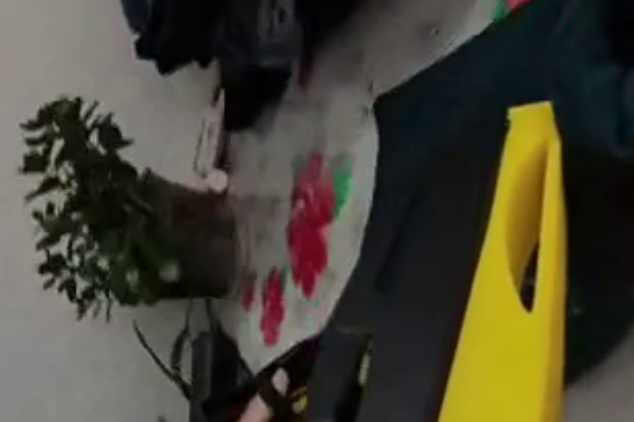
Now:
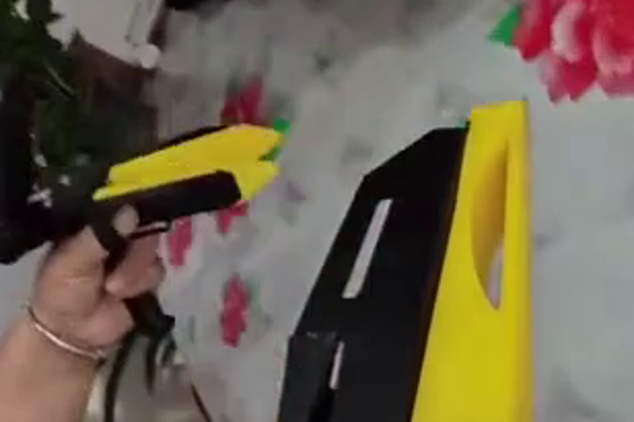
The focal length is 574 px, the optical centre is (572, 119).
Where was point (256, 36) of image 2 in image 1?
[308, 122]
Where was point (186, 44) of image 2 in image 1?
[249, 161]
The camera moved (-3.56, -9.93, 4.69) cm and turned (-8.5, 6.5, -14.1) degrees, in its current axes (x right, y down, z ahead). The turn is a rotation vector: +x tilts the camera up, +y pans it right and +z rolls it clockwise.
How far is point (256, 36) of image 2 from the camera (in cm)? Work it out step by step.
Same point in image 1: (308, 122)
Lens distortion: too large to triangulate
Depth by eye ≈ 60.9 cm
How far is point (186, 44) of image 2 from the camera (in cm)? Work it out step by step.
Same point in image 1: (249, 161)
Lens distortion: too large to triangulate
Depth by eye ≈ 81.2 cm
